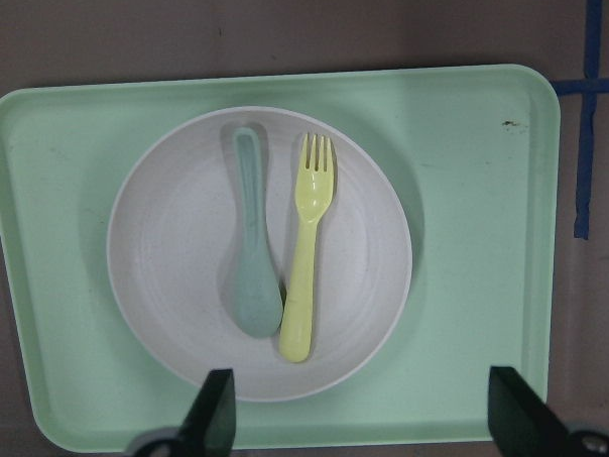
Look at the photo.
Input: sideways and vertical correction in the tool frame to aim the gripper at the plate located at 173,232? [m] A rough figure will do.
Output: The in-plane displacement from the gripper axis to the plate located at 173,232 amounts to 0.12 m to the left and 0.03 m up.
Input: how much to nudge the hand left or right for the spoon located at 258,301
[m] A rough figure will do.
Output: Roughly 0.06 m to the left for the spoon located at 258,301.
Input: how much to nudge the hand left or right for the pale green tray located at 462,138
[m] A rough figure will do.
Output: Roughly 0.08 m to the right for the pale green tray located at 462,138.
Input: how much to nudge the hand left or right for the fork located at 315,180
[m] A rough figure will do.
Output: Roughly 0.02 m to the left for the fork located at 315,180.
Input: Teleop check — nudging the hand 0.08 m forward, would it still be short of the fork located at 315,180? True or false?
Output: true
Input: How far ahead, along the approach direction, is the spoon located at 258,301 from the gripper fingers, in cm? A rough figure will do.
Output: Estimated 16 cm.
